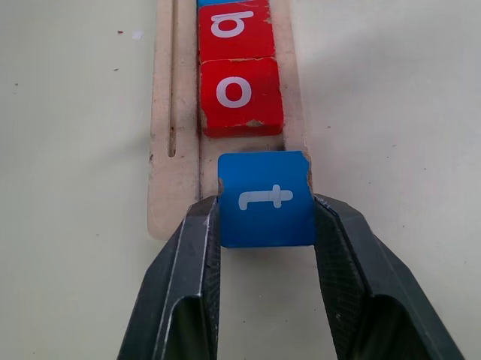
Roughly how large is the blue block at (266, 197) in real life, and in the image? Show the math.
Actual size ~ 3.0 cm
Opposite edges: (265, 152), (268, 246)
Apparent size = sqrt((268 - 265)**2 + (246 - 152)**2) = 94 px
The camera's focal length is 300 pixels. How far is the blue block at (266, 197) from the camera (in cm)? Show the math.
Depth = focal length * actual size / apparent size = 300 * 3.0 / 94 = 9.6 cm
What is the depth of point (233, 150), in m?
0.11
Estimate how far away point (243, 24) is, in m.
0.12
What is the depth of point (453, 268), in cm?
9.7
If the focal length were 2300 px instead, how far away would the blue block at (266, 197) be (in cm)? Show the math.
Depth = focal length * actual size / apparent size = 2300 * 3.0 / 94 = 73.4 cm
